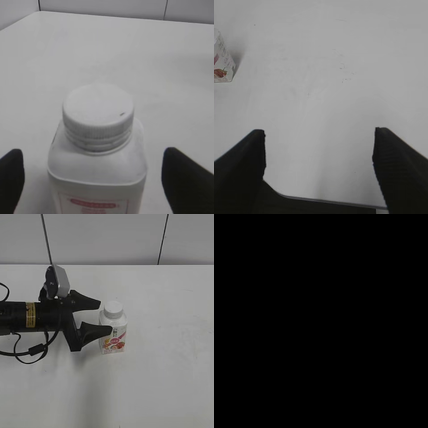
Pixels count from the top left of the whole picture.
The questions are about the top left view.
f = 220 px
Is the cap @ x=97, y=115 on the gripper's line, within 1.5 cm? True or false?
false
